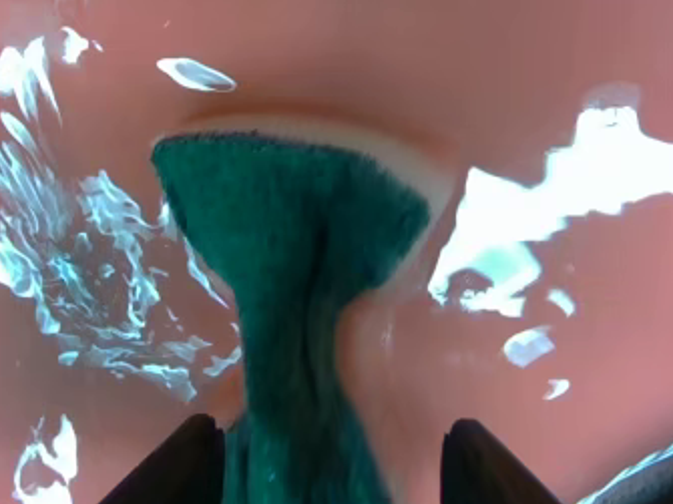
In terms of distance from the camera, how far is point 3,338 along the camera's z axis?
0.444ft

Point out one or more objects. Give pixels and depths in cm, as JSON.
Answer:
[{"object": "dark sponge", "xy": [290, 258], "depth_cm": 11.5}, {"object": "red tray", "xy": [595, 37], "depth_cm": 11.8}]

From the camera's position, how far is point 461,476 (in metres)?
0.086

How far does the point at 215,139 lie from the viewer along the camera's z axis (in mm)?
116

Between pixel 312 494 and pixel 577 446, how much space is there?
2.41 inches

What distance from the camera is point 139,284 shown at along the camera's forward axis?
132 millimetres

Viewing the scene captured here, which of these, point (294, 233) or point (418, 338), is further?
point (418, 338)

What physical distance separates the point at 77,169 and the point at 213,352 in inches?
1.79

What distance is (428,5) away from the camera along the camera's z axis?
11.7 cm

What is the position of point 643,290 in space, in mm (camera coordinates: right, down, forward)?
(62, 8, 132)

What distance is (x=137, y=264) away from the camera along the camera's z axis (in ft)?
0.428

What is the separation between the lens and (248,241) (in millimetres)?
115

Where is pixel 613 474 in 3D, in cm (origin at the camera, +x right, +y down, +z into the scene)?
(6.0, 4.8, 14.3)

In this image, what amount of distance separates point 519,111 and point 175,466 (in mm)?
87

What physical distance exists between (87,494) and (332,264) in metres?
0.080

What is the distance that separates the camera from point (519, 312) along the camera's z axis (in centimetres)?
13.3
